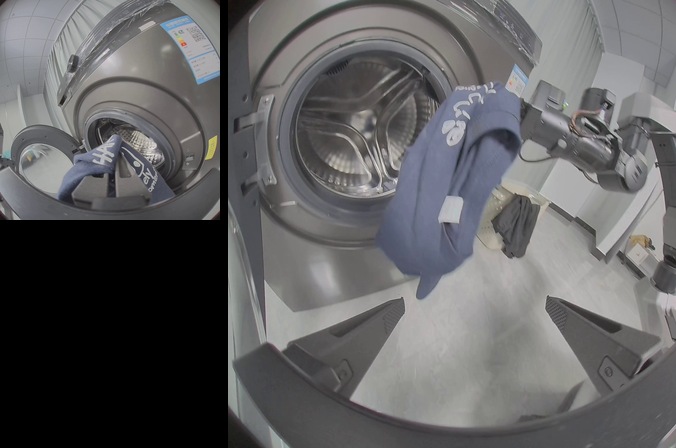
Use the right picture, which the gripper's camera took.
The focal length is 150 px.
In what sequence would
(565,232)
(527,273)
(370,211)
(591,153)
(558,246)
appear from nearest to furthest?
(591,153), (370,211), (527,273), (558,246), (565,232)

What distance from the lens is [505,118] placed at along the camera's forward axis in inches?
4.73

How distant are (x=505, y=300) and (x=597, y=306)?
29.06 inches

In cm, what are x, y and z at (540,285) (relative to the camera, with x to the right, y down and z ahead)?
(46.3, 33.5, 69.1)

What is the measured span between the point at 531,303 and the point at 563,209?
6.590ft

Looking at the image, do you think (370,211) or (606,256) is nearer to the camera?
(370,211)

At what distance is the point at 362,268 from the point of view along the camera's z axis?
1.183 feet

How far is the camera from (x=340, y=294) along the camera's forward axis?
1.187ft

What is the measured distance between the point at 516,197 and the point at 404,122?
0.533 metres

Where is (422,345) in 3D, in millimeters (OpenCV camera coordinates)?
(-96, 357, 373)

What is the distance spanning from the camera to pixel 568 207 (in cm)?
188.0

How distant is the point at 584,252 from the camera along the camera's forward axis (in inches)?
46.86

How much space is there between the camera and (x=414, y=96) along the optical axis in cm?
42.4

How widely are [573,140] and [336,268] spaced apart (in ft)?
1.646

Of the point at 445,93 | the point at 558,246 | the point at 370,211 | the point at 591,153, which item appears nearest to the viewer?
the point at 591,153

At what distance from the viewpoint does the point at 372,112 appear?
1.227ft

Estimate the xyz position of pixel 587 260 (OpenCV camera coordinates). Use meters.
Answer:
(1.290, 0.360, 1.083)

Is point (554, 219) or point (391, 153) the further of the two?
point (554, 219)

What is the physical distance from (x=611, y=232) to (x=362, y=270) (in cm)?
199.8

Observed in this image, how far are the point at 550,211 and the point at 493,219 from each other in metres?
1.672

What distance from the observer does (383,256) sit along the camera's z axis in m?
0.382

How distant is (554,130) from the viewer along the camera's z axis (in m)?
0.137
